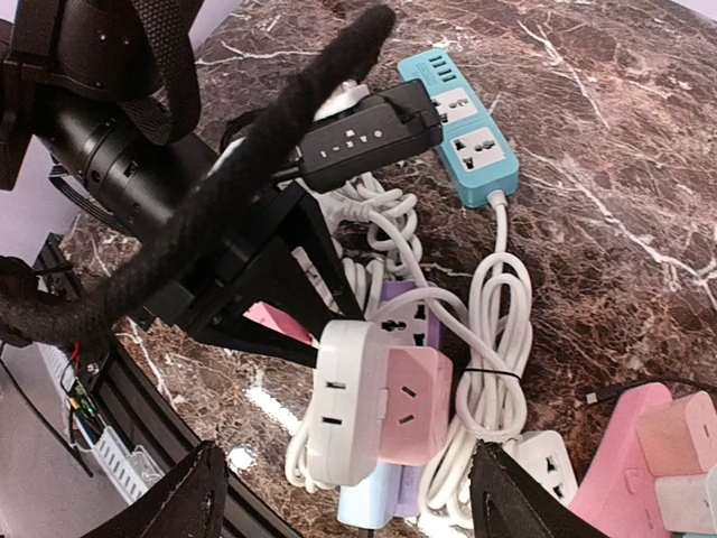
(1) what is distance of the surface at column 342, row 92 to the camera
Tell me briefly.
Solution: Its depth is about 0.117 m.
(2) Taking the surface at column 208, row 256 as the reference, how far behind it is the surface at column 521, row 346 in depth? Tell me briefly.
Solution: That's about 0.077 m.
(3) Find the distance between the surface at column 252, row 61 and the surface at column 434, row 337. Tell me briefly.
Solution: They're about 0.426 m apart.
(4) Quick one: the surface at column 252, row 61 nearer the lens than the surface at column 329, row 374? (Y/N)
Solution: N
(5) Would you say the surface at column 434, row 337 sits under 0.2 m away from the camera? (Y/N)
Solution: N
